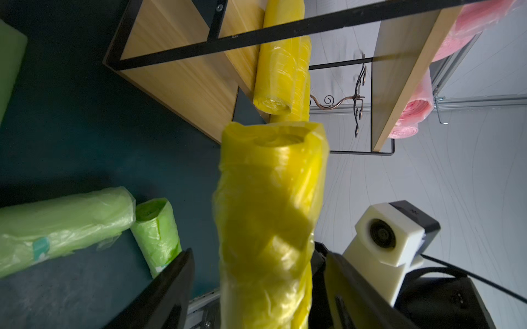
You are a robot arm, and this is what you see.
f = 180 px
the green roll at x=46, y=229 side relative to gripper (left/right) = left
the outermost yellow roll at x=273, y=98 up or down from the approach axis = up
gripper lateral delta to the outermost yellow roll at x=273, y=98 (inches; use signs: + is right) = +0.6
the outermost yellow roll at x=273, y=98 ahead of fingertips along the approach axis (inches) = 6.2
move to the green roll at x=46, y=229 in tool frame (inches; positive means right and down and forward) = -7.4, +1.4, +2.2
